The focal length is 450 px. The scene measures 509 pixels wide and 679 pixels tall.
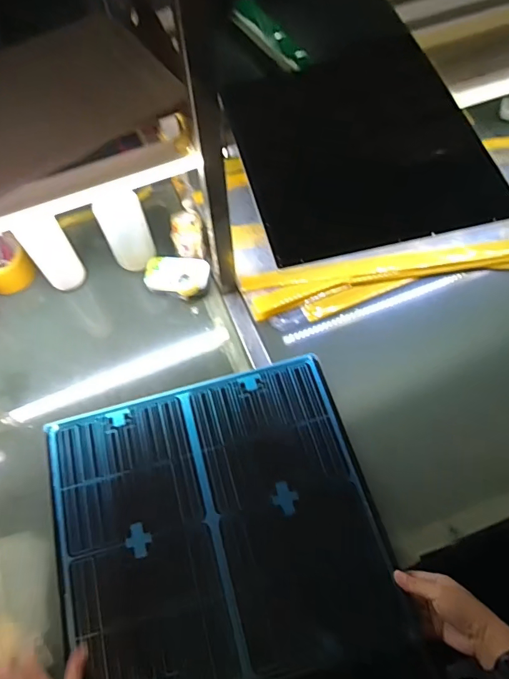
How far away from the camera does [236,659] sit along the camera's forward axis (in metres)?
0.54

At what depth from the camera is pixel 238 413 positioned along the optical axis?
2.313 ft

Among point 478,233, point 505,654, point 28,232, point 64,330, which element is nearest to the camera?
point 505,654

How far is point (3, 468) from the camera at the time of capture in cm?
65.5

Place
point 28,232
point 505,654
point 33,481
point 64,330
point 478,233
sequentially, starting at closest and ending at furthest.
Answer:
point 505,654 → point 33,481 → point 28,232 → point 478,233 → point 64,330

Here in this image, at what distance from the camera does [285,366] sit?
0.74 m

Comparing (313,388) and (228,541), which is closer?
(228,541)

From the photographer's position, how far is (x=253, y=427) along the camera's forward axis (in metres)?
0.69

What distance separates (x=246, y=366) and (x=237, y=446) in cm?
13.6

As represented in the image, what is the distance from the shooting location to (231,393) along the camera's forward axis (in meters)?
0.72

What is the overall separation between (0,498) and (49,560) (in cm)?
12.2

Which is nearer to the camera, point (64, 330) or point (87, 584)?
point (87, 584)

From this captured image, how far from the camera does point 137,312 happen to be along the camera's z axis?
94.7 cm

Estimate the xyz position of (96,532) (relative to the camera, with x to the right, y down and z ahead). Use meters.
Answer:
(-0.227, 0.277, 0.620)

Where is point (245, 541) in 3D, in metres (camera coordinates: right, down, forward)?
(-0.013, 0.283, 0.612)

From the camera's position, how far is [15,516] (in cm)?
62.9

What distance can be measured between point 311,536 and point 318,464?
10.3 cm

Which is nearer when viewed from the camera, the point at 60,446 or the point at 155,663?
the point at 155,663

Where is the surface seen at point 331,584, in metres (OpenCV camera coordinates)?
(0.099, 0.319, 0.568)

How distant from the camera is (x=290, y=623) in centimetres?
55.5

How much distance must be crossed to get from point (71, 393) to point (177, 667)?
635 mm

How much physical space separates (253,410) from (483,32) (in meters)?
0.59

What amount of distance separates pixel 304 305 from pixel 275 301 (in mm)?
52
